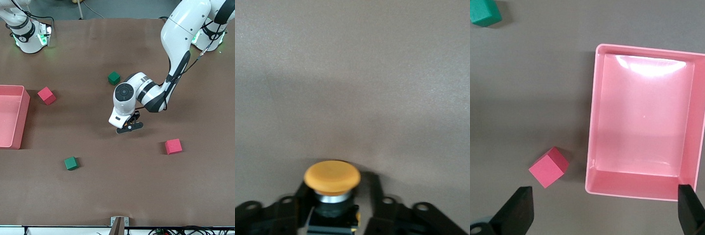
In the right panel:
The distance from the fingertips to the pink bin @ (x=703, y=118) is 39.4 cm.
